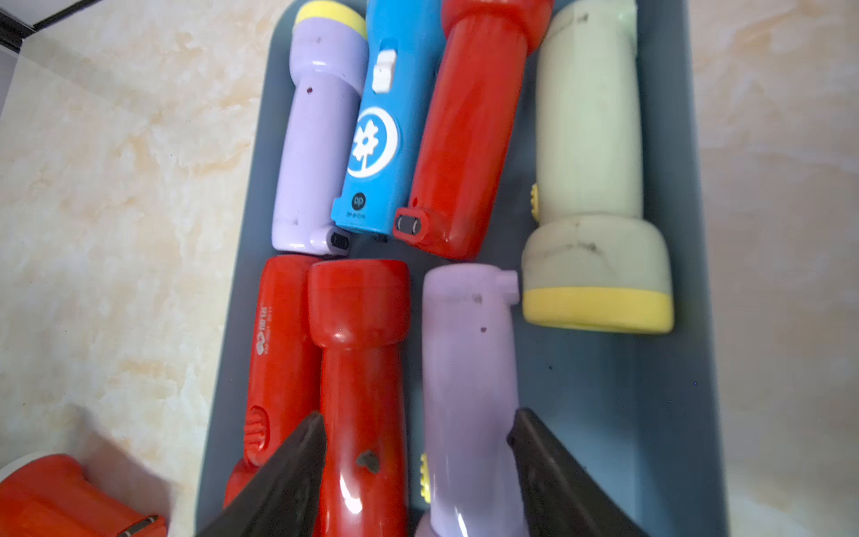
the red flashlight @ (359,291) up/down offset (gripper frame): 2 cm up
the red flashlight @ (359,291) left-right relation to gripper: Left
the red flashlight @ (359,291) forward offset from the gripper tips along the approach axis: 4 cm
